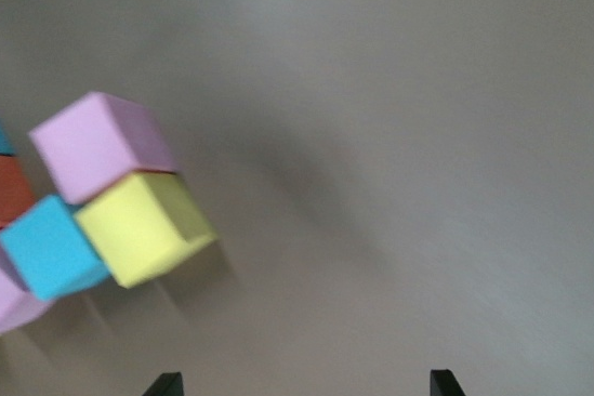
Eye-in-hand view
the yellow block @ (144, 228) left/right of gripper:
left
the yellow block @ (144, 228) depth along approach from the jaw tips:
14.6 centimetres
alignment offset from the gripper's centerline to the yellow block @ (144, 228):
left: 12.7 centimetres and up: 3.9 centimetres
